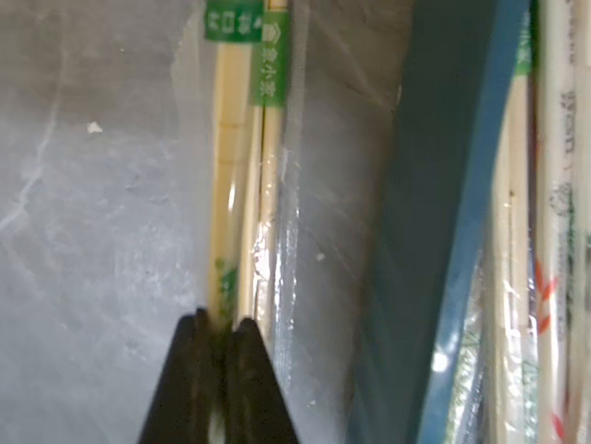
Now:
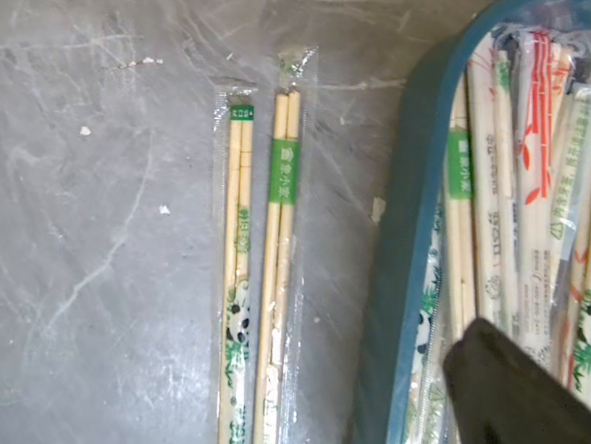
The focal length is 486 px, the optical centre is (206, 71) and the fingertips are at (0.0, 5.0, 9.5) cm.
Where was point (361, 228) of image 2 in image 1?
[381, 131]
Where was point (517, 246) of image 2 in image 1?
out of view
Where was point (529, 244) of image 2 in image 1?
out of view
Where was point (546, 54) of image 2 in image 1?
out of view
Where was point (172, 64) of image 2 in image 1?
out of view
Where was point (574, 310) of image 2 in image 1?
out of view
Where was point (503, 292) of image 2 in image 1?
[574, 204]
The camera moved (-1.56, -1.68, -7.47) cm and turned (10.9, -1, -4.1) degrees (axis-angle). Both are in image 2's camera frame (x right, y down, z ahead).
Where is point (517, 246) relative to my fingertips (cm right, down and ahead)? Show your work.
Match in image 1: out of view, so can't triangulate
Depth by eye ~ 21.0 cm
Right of the camera ~ 13.4 cm
Down from the camera ~ 7.1 cm
From the fingertips = (right, down, depth) - fingertips = (13.4, 7.1, 21.0) - (0.0, 5.0, 9.5) = (13.4, 2.1, 11.5) cm
Is that point where the fingertips would close? no
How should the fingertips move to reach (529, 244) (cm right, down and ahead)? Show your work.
Match in image 1: out of view, so can't triangulate
Depth by eye ~ 21.0 cm
Right of the camera ~ 13.9 cm
Down from the camera ~ 7.0 cm
From the fingertips = (right, down, depth) - fingertips = (13.9, 7.0, 21.0) - (0.0, 5.0, 9.5) = (13.9, 2.0, 11.5) cm
Is that point where the fingertips would close? no
